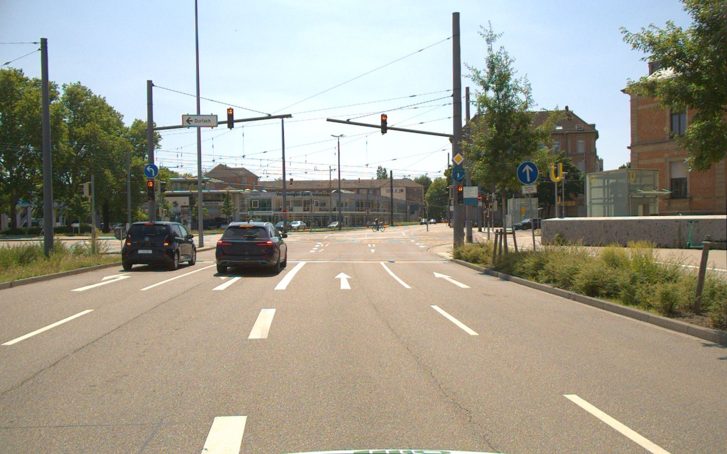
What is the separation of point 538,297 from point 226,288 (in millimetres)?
6937

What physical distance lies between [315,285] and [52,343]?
25.9 feet

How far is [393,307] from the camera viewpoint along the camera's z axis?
11.2m

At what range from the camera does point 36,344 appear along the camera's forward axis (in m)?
7.47

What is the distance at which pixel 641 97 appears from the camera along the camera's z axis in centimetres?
979

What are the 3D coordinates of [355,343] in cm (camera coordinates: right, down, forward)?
(-18, 146, 781)

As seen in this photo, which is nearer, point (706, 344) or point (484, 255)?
point (706, 344)

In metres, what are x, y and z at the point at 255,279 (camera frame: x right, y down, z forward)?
(-3.06, 1.45, 16.36)

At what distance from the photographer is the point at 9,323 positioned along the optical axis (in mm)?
9010

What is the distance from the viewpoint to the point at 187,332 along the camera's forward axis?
8.57 m

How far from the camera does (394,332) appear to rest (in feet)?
28.2

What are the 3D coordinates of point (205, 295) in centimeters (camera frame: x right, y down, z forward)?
(-341, 143, 1272)

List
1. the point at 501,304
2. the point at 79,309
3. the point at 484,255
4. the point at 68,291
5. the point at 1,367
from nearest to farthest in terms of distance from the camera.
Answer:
the point at 1,367
the point at 79,309
the point at 501,304
the point at 68,291
the point at 484,255

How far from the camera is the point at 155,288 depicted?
46.2 feet

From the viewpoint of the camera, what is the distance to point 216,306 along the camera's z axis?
437 inches

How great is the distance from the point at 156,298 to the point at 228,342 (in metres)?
4.92

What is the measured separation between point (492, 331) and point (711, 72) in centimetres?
486

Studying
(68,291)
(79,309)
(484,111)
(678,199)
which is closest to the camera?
(79,309)

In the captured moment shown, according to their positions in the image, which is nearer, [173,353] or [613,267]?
[173,353]

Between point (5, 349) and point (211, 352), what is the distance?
7.99ft

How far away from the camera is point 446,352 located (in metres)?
7.28

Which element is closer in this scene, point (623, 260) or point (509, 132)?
point (623, 260)

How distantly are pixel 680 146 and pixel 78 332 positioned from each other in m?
8.98
